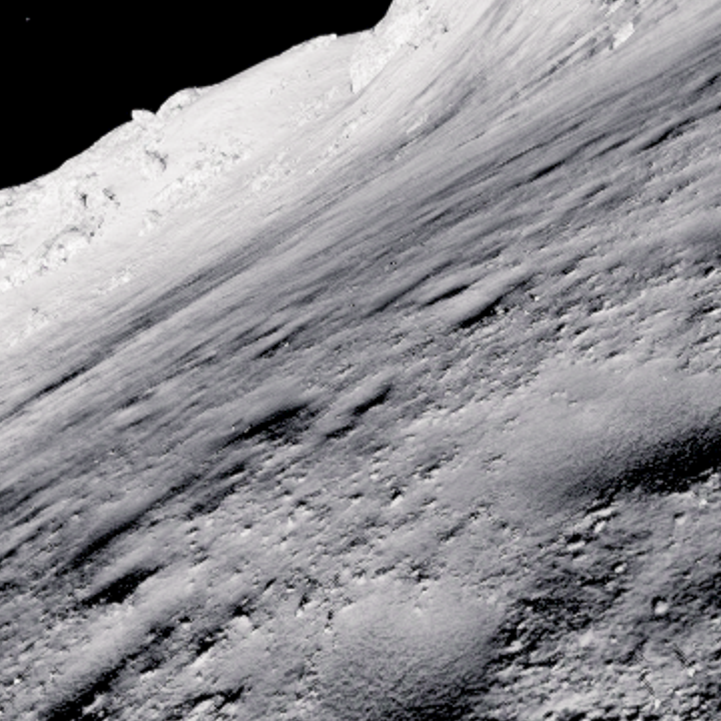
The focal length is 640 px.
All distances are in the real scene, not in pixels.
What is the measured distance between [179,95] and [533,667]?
260 feet

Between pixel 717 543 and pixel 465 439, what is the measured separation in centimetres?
175

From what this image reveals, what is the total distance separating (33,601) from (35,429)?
12.0 meters

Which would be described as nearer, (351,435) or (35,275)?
(351,435)

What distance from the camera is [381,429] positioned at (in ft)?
15.9

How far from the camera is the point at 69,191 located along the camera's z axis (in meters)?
69.4

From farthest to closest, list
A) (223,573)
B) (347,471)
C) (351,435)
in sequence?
1. (351,435)
2. (347,471)
3. (223,573)

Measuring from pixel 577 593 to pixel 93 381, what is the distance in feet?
59.1

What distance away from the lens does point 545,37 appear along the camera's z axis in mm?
27443

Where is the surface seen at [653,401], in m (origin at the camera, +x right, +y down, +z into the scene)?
(1.55, 0.19, 3.44)

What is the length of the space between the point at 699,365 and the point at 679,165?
164 inches

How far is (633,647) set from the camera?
2325mm

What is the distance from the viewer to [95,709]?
12.1ft

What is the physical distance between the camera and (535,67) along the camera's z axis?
2486 cm

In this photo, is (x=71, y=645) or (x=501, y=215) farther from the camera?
(x=501, y=215)

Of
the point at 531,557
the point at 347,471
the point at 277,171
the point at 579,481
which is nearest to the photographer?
the point at 531,557

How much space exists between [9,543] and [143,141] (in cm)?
6952

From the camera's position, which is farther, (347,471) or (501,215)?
(501,215)

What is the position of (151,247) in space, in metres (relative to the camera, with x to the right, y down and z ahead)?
(-17.17, -9.51, 51.62)

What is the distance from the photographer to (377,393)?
18.1 feet

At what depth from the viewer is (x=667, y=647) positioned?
2262 millimetres

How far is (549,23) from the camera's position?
2801 cm

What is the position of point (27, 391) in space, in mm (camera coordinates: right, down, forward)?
(-15531, 1261, 30065)
